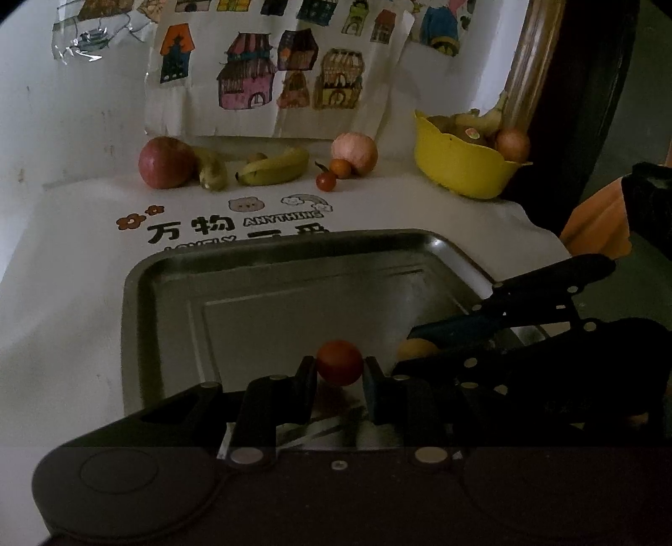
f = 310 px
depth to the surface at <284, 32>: 308 mm
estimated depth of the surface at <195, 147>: 345 mm
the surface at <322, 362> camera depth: 158 mm
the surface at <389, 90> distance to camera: 451 mm
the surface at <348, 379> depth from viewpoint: 156 mm
